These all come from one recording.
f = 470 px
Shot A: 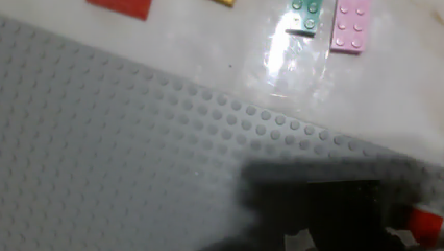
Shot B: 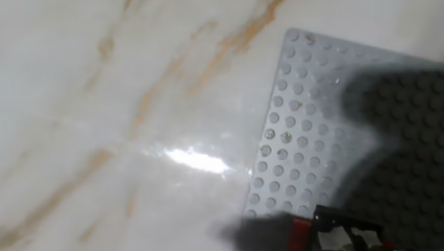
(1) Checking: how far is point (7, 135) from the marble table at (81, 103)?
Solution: ~3.9 cm
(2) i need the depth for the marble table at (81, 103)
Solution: ~23.6 cm
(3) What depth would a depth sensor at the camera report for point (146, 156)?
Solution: ~23.2 cm
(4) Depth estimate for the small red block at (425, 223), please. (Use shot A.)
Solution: ~22.8 cm
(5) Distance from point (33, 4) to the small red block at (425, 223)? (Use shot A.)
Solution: ~22.8 cm
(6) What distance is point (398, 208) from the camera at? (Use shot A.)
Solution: ~23.8 cm
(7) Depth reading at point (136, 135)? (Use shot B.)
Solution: ~23.3 cm
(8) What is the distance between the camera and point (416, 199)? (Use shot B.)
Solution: ~21.7 cm
